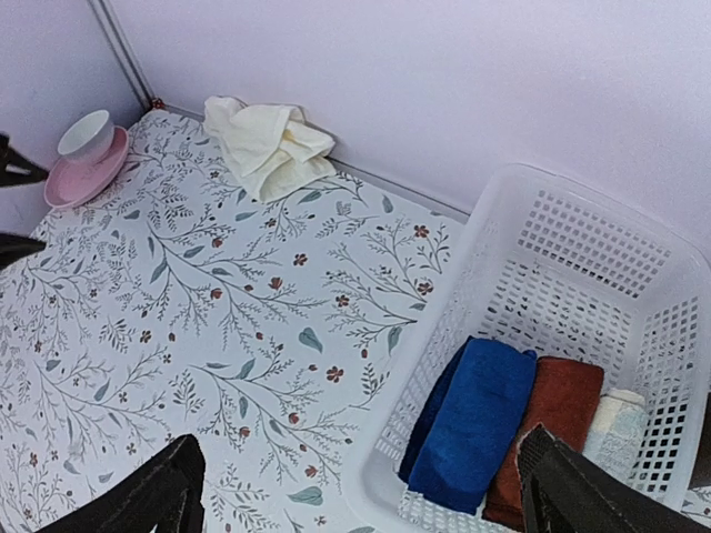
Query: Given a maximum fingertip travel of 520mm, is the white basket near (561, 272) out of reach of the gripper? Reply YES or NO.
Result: NO
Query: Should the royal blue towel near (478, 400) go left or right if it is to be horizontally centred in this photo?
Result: left
